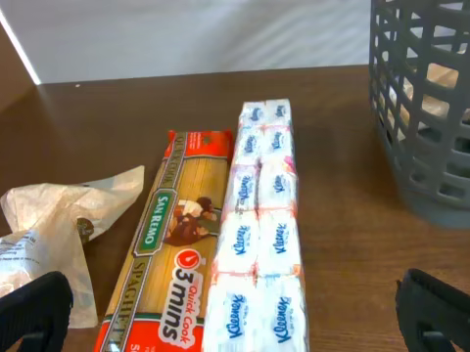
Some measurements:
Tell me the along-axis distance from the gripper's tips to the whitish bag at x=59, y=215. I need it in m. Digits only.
0.164

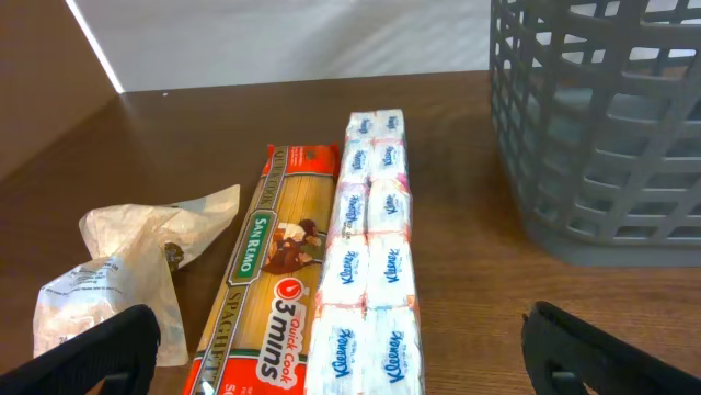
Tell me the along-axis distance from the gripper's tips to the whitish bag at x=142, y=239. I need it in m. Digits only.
0.164

